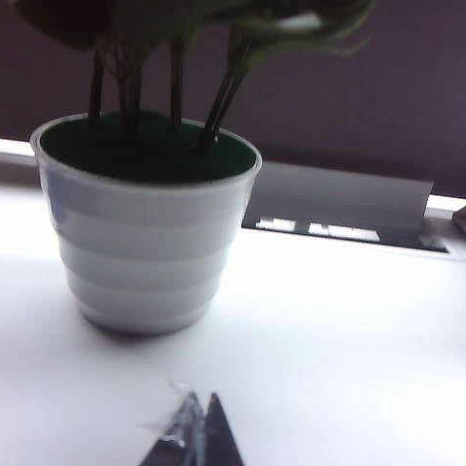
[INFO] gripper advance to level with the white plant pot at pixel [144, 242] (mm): 183
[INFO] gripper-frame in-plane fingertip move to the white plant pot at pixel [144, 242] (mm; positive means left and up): [58, -64]
